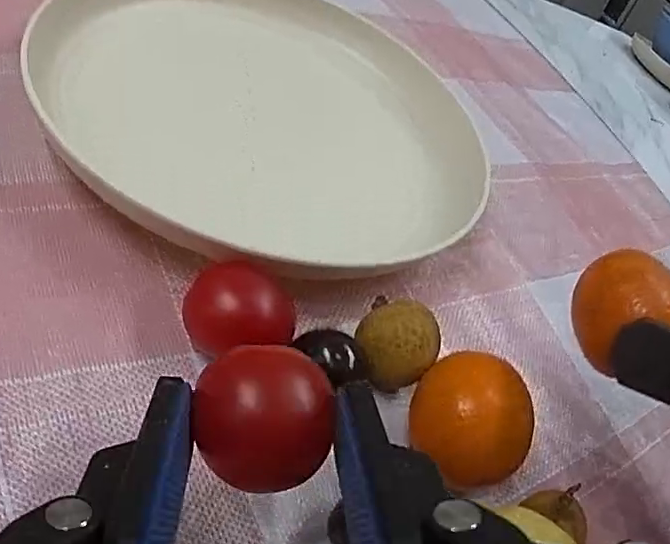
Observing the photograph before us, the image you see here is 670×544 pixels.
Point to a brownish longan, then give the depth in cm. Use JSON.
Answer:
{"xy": [397, 344], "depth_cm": 20.1}

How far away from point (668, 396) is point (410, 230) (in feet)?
0.455

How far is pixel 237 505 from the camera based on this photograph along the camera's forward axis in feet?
0.553

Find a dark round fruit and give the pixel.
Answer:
(330, 356)

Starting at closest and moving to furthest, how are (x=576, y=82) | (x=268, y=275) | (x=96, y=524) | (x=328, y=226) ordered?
(x=96, y=524) → (x=268, y=275) → (x=328, y=226) → (x=576, y=82)

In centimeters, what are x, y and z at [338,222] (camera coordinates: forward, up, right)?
(26.5, 2.1, 0.2)

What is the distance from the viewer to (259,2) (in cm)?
35.7

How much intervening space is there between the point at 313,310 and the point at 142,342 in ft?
0.220

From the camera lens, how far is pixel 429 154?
33.0 centimetres

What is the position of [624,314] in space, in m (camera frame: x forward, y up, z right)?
(0.183, -0.014, 0.093)

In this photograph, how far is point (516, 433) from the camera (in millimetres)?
185

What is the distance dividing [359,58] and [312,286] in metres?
0.196

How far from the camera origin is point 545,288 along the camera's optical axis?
30.1 centimetres

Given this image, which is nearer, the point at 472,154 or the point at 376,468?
the point at 376,468

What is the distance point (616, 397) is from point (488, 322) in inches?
3.08

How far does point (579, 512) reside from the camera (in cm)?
18.4

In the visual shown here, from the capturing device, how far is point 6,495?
14.1 centimetres

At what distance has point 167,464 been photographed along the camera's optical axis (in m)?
0.092

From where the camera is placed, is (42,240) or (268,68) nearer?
(42,240)
